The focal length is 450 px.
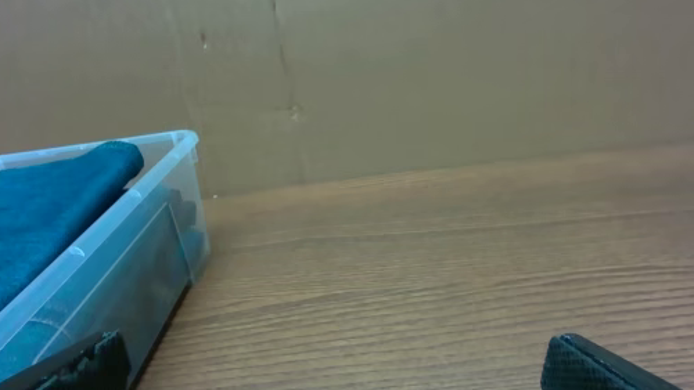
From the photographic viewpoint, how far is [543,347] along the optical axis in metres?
0.325

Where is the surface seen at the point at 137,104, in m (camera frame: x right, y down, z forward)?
(-0.290, -0.126, 0.612)

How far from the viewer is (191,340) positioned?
0.380 meters

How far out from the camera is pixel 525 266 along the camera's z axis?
0.411 m

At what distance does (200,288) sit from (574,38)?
1.745 ft

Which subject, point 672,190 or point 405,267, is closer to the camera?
point 405,267

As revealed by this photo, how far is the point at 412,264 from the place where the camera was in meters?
0.438

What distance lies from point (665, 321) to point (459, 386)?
0.534ft

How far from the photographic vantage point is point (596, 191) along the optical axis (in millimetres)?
517

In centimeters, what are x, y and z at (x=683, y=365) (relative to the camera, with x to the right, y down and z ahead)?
(21.9, 11.1, 29.6)

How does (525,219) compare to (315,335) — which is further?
(525,219)

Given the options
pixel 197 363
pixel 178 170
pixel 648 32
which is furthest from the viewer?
pixel 648 32

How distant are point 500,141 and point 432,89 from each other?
120mm

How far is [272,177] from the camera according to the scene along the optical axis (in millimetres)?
652

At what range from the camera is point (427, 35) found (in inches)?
22.31

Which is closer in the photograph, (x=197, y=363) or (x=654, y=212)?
(x=197, y=363)

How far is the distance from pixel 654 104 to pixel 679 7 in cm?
11.7

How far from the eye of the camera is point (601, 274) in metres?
0.388

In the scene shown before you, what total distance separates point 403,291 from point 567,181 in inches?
10.96

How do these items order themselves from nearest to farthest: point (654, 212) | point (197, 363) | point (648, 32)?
point (197, 363), point (654, 212), point (648, 32)

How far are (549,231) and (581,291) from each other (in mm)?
96

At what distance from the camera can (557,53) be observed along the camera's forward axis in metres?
0.570

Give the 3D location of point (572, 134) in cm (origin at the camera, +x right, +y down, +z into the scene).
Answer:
(30.4, -8.1, 61.0)
